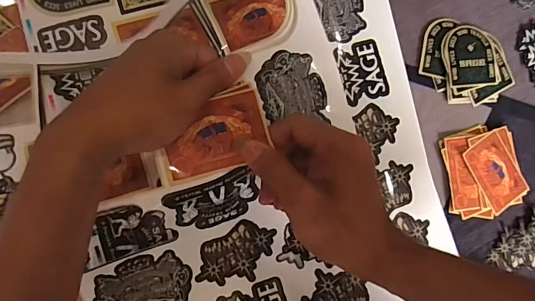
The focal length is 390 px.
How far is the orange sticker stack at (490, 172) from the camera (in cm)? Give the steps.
Opposite edges: (483, 125), (483, 219)
Actual size ~ 10.3 cm
Size in pixels = 219 - 125 = 94 px
Depth = focal length * actual size / size in pixels = 390 * 10.3 / 94 = 42.7 cm
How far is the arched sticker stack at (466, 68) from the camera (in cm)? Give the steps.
Opposite edges: (417, 72), (511, 72)
Actual size ~ 10.4 cm
Size in pixels = 511 - 417 = 94 px
Depth = focal length * actual size / size in pixels = 390 * 10.4 / 94 = 43.1 cm
